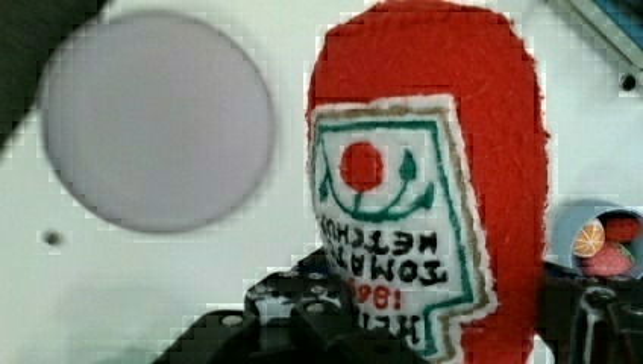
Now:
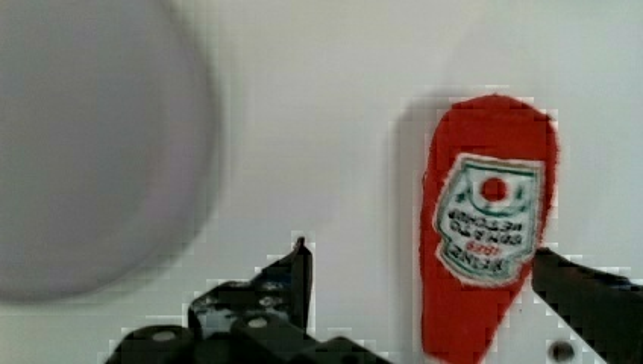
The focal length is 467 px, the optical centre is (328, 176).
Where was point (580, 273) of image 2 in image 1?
on the gripper
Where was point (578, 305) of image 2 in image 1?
on the gripper
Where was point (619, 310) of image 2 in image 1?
on the gripper
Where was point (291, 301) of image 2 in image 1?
on the gripper
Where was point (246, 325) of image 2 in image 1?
on the gripper
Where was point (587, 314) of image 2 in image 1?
on the gripper
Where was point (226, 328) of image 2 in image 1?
on the gripper
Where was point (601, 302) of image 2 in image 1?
on the gripper
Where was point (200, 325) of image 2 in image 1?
on the gripper
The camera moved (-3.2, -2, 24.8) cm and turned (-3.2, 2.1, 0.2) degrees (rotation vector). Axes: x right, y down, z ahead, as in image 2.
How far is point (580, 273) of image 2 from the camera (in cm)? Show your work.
Same point in image 1: it moves with the camera, so can't triangulate
Estimated depth ≈ 14.3 cm
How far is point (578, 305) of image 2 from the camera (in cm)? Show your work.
Same point in image 1: it moves with the camera, so can't triangulate
Estimated depth ≈ 14.1 cm
